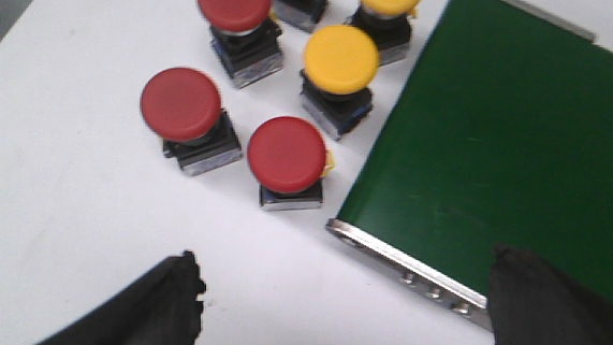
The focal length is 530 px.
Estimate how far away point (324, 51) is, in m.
0.265
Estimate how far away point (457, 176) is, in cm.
25.7
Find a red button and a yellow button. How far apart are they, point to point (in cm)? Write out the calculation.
Red button: pixel (287, 152), depth ≈ 24.8 cm
Yellow button: pixel (341, 57), depth ≈ 26.4 cm
Difference in the image plane ≈ 5.4 cm
Depth difference = 26.4 − 24.8 = 1.6 cm
Straight-line distance = √(difference in the image plane² + depth difference²) = √(5.4² + 1.6²) = 5.6 cm
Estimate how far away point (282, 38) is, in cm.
34.9
